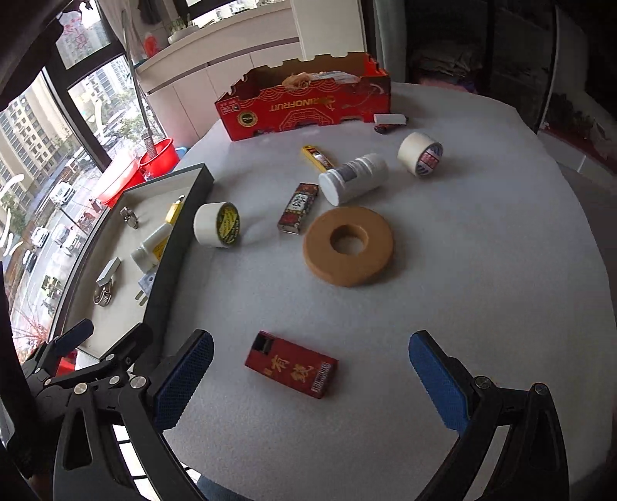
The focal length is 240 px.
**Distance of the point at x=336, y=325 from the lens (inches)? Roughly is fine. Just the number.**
8

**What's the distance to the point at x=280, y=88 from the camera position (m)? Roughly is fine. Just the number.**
0.30

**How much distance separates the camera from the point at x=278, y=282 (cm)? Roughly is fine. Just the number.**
22

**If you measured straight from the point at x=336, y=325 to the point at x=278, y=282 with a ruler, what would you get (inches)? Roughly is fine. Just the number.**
3

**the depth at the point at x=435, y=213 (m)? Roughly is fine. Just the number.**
0.23

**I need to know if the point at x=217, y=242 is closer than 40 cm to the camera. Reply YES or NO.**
YES

